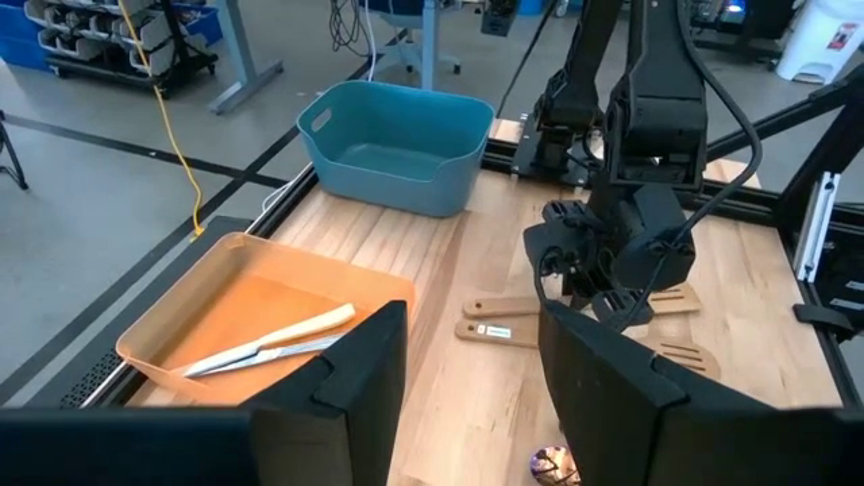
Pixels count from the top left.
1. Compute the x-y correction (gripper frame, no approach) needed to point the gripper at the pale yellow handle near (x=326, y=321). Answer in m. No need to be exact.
left 0.14, then down 0.20
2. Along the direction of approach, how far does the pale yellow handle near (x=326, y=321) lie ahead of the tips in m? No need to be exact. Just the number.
0.35
